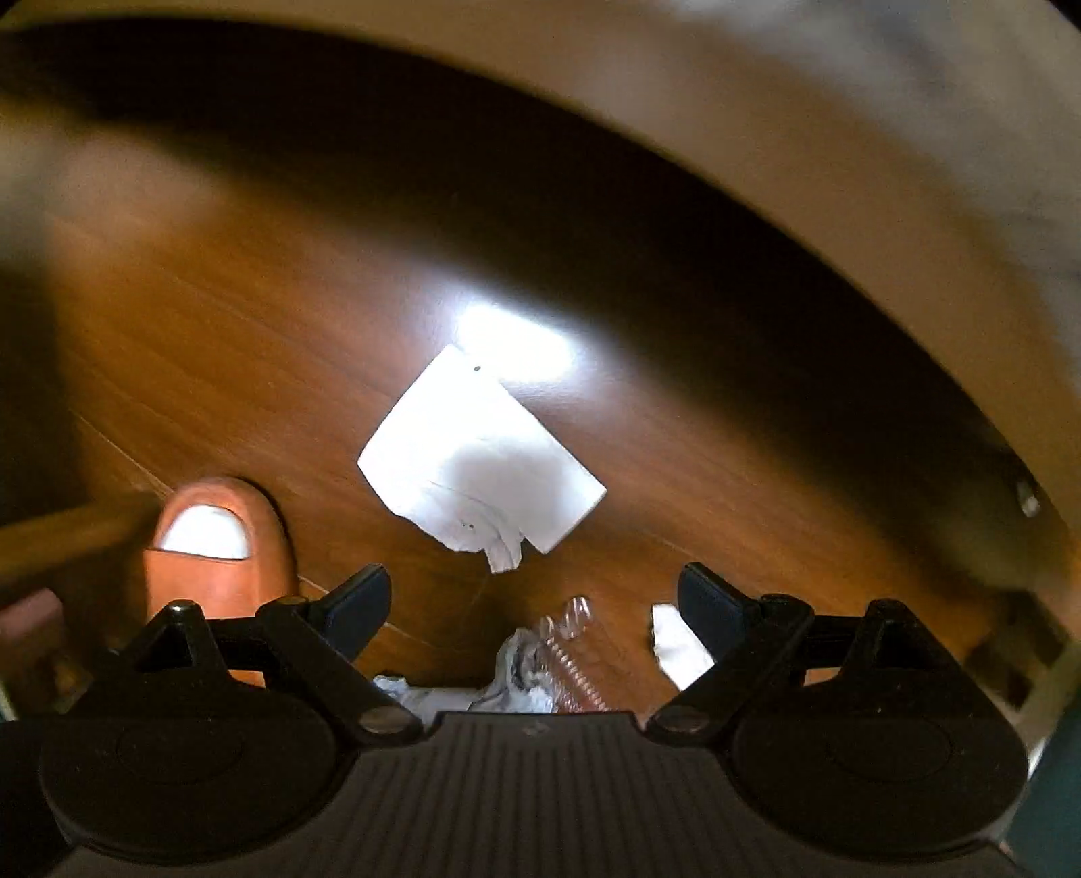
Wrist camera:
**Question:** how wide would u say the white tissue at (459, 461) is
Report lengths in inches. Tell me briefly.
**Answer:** The white tissue at (459, 461) is approximately 5.3 in in width.

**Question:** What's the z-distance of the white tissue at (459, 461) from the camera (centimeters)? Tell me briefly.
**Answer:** In this image, the depth of the white tissue at (459, 461) is roughly 31.3 cm.

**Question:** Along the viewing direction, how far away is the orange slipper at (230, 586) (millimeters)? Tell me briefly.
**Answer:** The depth of the orange slipper at (230, 586) is 271 mm.

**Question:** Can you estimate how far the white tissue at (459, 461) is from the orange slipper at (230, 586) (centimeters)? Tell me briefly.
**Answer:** Straight-line distance, the orange slipper at (230, 586) to the white tissue at (459, 461): 17.1 cm.

